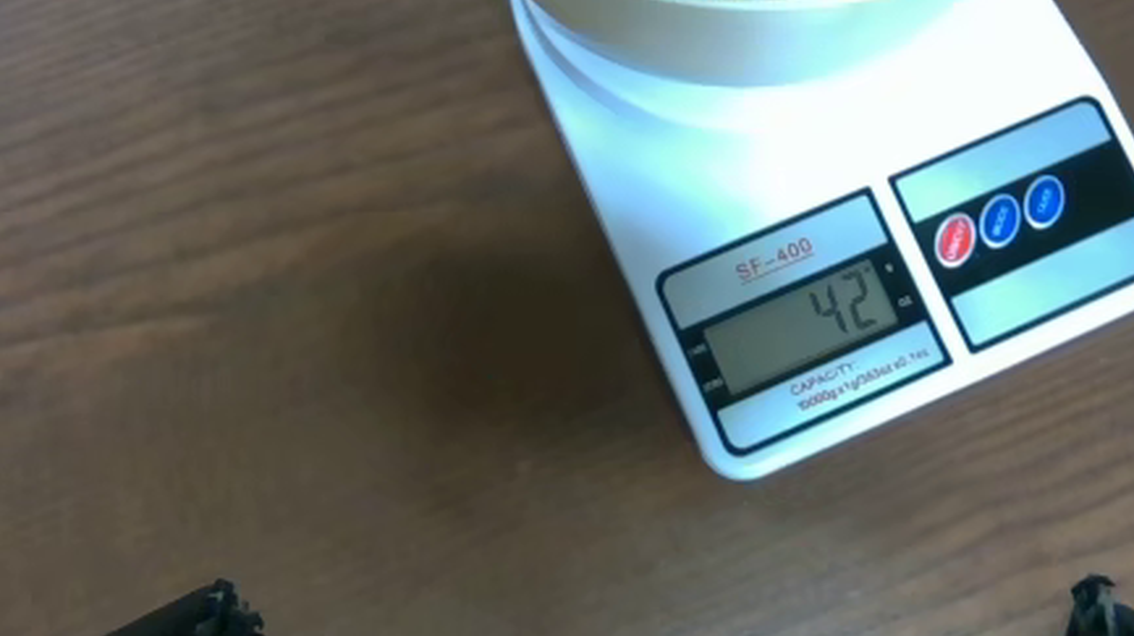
Could you tell me whether the grey display would fit into a gap 5 cm wide?
yep
